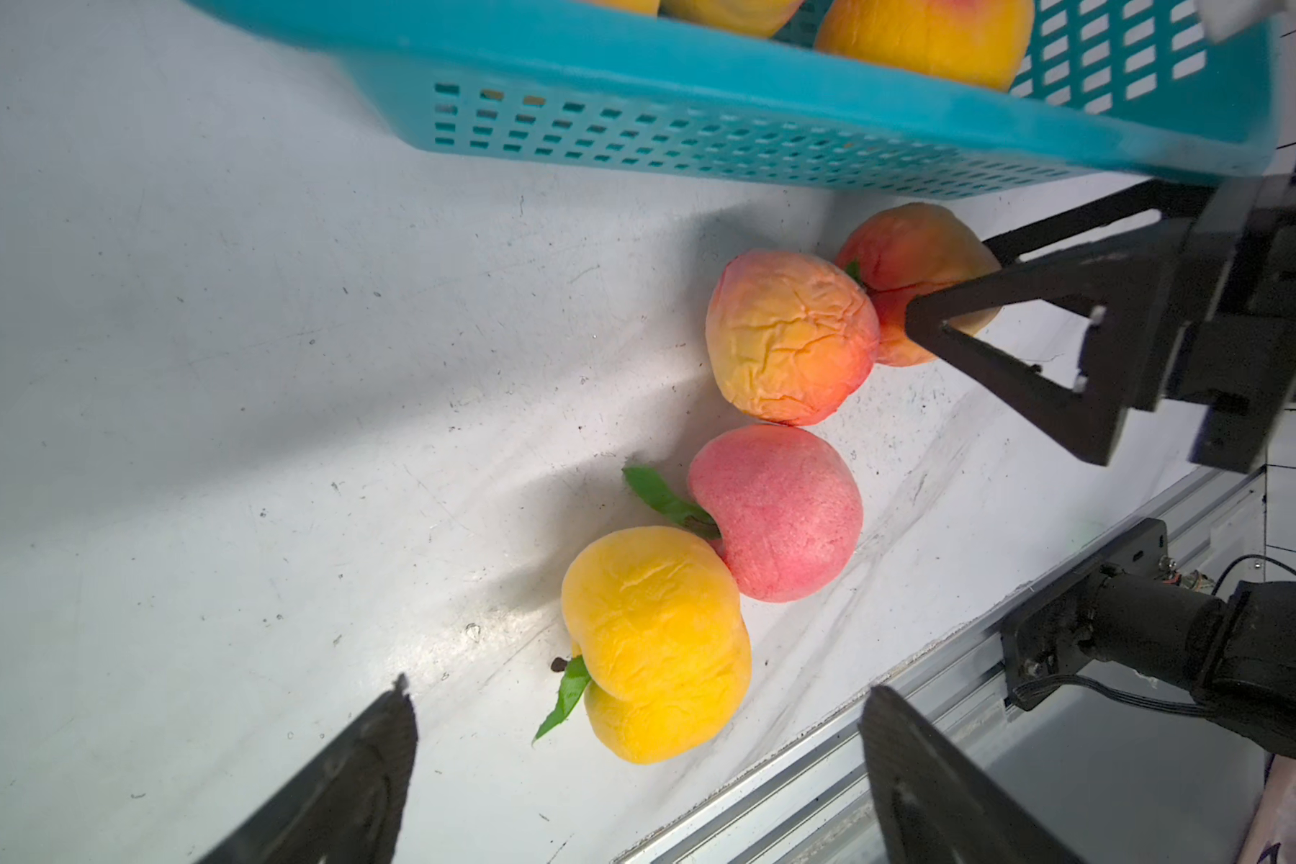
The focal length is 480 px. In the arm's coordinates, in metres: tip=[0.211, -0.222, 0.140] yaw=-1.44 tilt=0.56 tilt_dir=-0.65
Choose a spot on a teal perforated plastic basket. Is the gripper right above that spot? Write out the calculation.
Teal perforated plastic basket: pixel (569, 82)
Where the gripper would land: (507, 534)
Error right in the picture ≈ -0.004 m
Error up in the picture ≈ 0.116 m
Picture right, in the arm's axes = (cos(yaw), sin(yaw)) = (cos(-1.44), sin(-1.44)) = (0.130, -0.991)
Picture up, in the arm's axes = (-sin(yaw), cos(yaw)) = (0.991, 0.130)
Move = error right · picture right + error up · picture up = -0.004 · (0.130, -0.991) + 0.116 · (0.991, 0.130) = (0.114, 0.019) m
Goal = tip + move = (0.211, -0.222) + (0.114, 0.019) = (0.325, -0.203) m
Length of the move = √(0.114² + 0.019²) = 0.116 m
Lined up (within 0.02 m)? 0.116 ≥ 0.02, so no
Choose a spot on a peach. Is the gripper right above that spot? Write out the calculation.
Peach: pixel (770, 481)
Where the gripper would land: (507, 534)
Error right in the picture ≈ 0.087 m
Error up in the picture ≈ 0.025 m
Picture right, in the arm's axes = (cos(yaw), sin(yaw)) = (cos(-1.44), sin(-1.44)) = (0.130, -0.991)
Picture up, in the arm's axes = (-sin(yaw), cos(yaw)) = (0.991, 0.130)
Move = error right · picture right + error up · picture up = 0.087 · (0.130, -0.991) + 0.025 · (0.991, 0.130) = (0.036, -0.083) m
Goal = tip + move = (0.211, -0.222) + (0.036, -0.083) = (0.247, -0.305) m
Length of the move = √(0.036² + (-0.083)²) = 0.090 m
Lined up (within 0.02 m)? 0.090 ≥ 0.02, so no
